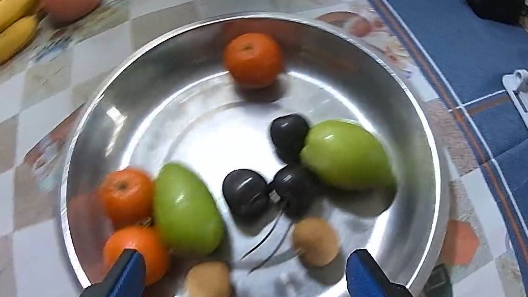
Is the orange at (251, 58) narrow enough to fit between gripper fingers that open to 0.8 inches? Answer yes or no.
No

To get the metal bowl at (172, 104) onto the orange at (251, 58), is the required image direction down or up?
up

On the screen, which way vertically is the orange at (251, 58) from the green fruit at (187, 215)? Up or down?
up

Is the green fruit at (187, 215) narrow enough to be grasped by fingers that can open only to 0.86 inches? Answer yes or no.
No

